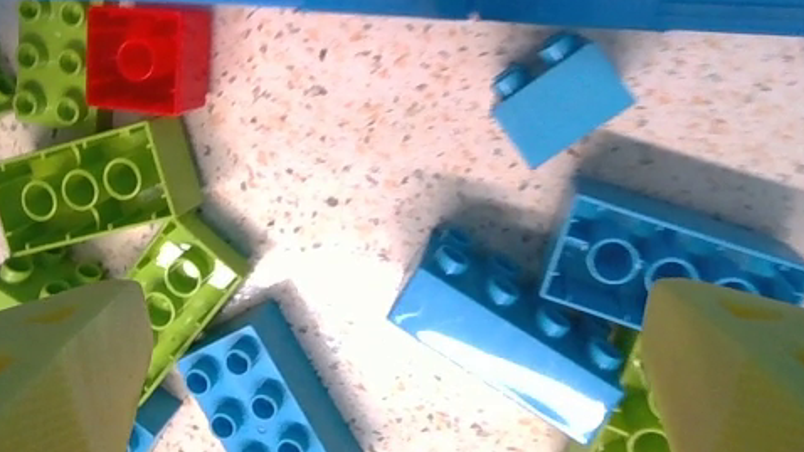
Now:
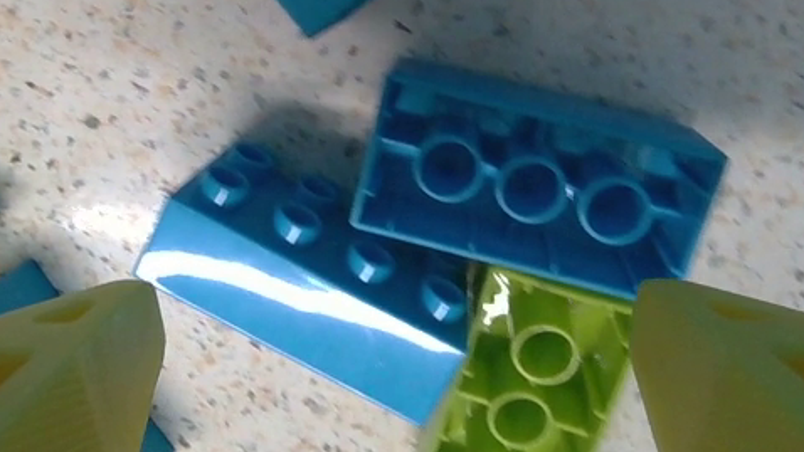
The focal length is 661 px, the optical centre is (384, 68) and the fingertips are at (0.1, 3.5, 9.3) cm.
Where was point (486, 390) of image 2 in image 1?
[627, 425]
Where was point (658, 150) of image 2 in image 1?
[762, 259]
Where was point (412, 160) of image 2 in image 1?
[587, 253]
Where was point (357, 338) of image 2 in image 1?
[544, 377]
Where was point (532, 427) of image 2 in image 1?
out of view
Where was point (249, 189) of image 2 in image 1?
[469, 264]
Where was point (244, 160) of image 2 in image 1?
[456, 241]
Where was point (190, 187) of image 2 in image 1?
[429, 260]
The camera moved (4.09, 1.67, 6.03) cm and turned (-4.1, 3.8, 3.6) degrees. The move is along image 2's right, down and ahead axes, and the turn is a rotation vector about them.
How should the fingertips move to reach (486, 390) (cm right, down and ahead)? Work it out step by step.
Same point in image 1: (627, 425)
Lens distortion: small
Without the rotation = (627, 425) rotated by (4.1, -3.8, -3.6) degrees = (590, 346)
Parallax in x = 590 - 486 = 104 px
Pixels from centre = 590 - 384 = 206 px
Depth = (focal length × move right - pixels from centre × move ahead) / parallax = (661 × 4.09 - 206 × 6.03) / 104 = (2703.49 - 1242.18) / 104 = 1461.31 / 104 = 14.1 cm
Right of the camera = (x - centre x) × depth / focal length = (486 - 384) × 14.1 / 661 = 2.2 cm
Down from the camera = (y - centre y) × depth / focal length = (390 - 68) × 14.1 / 661 = 6.9 cm
From the fingertips = (right, down, depth) - fingertips = (2.2, 6.9, 14.1) - (0.1, 3.5, 9.3) = (2.1, 3.4, 4.8) cm
Between the fingers? no
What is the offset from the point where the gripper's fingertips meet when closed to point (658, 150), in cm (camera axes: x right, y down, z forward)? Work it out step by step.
Same point in image 1: (762, 259)
Lens distortion: too large to triangulate
Depth ≈ 12.7 cm
Right of the camera = (x - centre x) × depth / focal length = (658 - 384) × 12.7 / 661 = 5.3 cm
Down from the camera = (y - centre y) × depth / focal length = (150 - 68) × 12.7 / 661 = 1.6 cm
From the fingertips = (right, down, depth) - fingertips = (5.3, 1.6, 12.7) - (0.1, 3.5, 9.3) = (5.2, -1.9, 3.4) cm
Between the fingers? no
